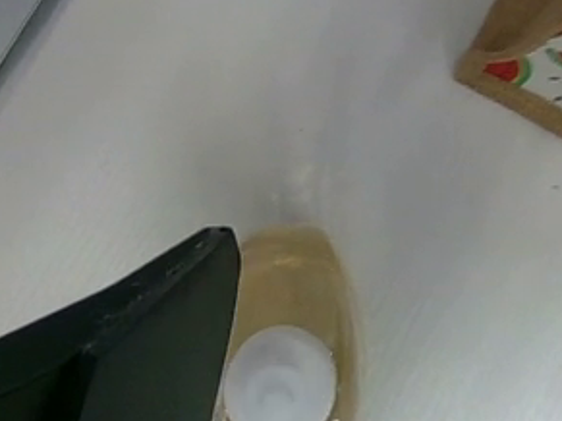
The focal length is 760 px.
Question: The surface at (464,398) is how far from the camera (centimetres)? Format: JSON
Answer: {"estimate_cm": 38}

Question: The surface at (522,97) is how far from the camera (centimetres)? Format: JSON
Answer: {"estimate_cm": 38}

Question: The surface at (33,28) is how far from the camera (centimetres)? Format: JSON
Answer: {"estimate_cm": 41}

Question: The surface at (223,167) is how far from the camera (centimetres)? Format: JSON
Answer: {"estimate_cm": 40}

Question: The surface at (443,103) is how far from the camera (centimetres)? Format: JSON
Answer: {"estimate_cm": 39}

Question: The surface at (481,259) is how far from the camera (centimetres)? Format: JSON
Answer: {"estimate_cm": 39}

